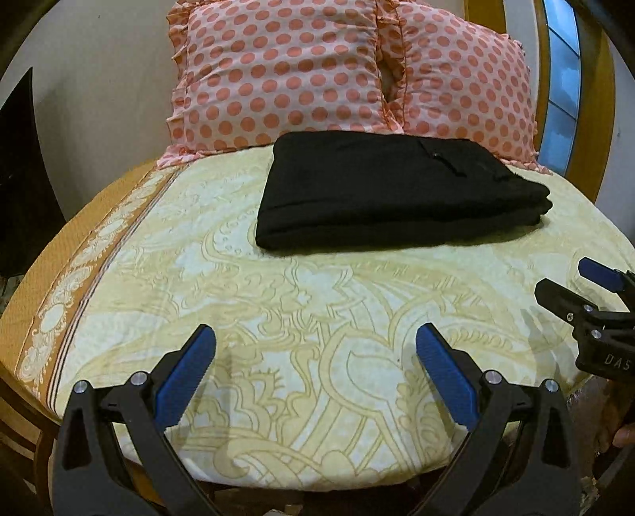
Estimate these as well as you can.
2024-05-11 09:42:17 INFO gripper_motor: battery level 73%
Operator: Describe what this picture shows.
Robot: A folded black piece of fabric lies on a patterned bedsheet in front of two polka-dot pillows, with black and blue gripper jaws in the foreground.
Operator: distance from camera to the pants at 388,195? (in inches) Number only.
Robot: 6.3
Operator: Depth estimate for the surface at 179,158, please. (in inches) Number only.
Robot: 15.7
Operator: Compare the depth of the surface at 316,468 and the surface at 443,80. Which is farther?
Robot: surface at 443,80
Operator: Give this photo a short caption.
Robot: Folded black fabric on a bed
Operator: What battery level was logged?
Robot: The logged battery level was 73%.
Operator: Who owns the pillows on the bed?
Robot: Can't tell from the photo
